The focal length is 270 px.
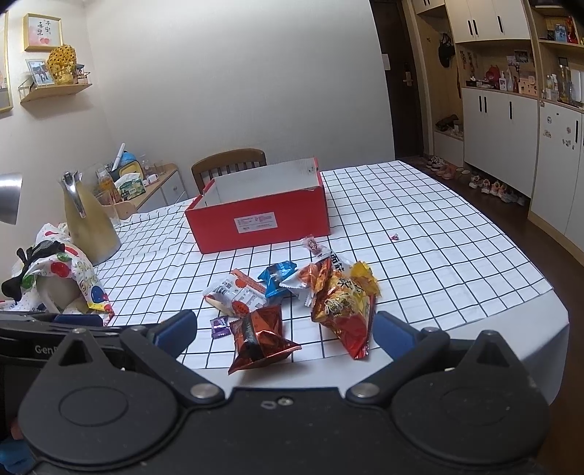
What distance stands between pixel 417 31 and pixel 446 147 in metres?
1.422

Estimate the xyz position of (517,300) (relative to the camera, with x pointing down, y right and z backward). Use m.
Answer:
(0.074, 0.332, -0.282)

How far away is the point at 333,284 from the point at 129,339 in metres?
0.255

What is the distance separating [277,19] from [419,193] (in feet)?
3.933

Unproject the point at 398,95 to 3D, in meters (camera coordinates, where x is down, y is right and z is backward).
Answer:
(-1.792, 1.301, -2.625)

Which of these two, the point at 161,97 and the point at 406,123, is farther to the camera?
the point at 406,123

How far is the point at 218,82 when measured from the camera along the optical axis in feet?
3.968

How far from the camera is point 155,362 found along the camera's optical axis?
2.56 inches

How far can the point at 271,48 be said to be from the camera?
113.2 centimetres

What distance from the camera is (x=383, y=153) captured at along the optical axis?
1.482m

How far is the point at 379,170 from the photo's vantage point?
2.631 ft

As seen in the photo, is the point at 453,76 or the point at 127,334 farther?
the point at 453,76

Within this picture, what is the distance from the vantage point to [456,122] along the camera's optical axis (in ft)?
7.631

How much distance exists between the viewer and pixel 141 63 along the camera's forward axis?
3.556ft

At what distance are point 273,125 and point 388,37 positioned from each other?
7.582 feet

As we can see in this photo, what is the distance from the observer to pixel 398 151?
297.9 cm

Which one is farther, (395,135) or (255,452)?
(395,135)

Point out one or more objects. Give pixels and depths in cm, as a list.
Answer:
- small red candy [313, 243]: 49.6 cm
- tan jug [88, 223]: 60.9 cm
- purple candy [219, 326]: 36.9 cm
- empty red box [261, 224]: 52.5 cm
- balloon-print bag [70, 273]: 43.0 cm
- white-orange packet [236, 296]: 37.7 cm
